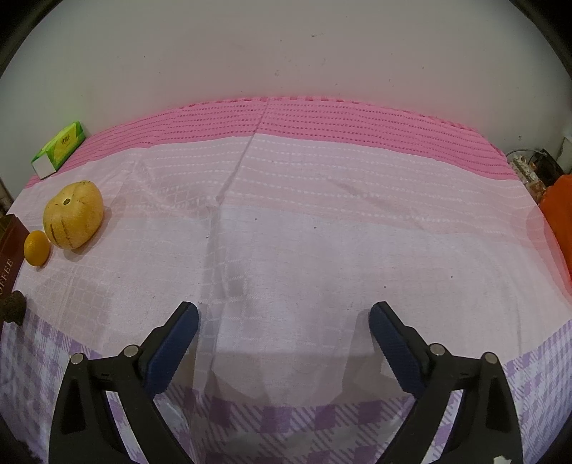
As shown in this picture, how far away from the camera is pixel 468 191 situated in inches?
7.43

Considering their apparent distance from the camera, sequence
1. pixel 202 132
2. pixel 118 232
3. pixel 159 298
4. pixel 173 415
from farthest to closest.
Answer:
pixel 202 132 → pixel 118 232 → pixel 159 298 → pixel 173 415

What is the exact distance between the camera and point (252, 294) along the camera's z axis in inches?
4.62

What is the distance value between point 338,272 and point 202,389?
100 millimetres

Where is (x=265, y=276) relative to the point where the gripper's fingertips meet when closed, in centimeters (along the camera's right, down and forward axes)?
(-1.2, -1.7, -0.4)

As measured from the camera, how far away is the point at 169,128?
0.27 metres

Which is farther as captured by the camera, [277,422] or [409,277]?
[409,277]

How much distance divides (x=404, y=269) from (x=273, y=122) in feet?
0.76

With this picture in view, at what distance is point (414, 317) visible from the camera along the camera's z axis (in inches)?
4.32

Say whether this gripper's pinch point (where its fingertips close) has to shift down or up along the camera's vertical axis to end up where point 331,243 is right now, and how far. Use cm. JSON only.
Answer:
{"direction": "up", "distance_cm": 3.6}

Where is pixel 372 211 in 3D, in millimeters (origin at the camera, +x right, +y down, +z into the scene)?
(68, -25, 160)

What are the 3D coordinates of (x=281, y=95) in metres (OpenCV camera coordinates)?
(-0.006, -0.248, 0.312)

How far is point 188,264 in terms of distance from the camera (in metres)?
0.13

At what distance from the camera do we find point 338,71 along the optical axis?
27.1cm

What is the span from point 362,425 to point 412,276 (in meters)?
0.10

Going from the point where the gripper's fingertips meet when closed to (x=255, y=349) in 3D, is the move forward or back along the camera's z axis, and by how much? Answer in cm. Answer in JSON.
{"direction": "back", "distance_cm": 3.0}

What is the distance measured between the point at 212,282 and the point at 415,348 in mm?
109

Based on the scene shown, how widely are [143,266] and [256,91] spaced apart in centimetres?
32.8

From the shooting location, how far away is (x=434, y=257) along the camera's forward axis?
13.4cm

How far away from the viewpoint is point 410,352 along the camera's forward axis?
65 mm

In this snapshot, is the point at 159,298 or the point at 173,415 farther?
the point at 159,298

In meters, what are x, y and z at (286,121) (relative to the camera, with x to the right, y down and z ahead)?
(0.003, -0.158, 0.255)

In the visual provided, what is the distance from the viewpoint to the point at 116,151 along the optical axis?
24.3 centimetres

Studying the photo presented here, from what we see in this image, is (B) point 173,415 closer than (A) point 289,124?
Yes

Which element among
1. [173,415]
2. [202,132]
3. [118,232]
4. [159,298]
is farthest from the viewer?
[202,132]

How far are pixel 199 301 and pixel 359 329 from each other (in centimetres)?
9.0

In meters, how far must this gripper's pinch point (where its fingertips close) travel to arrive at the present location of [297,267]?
0.02
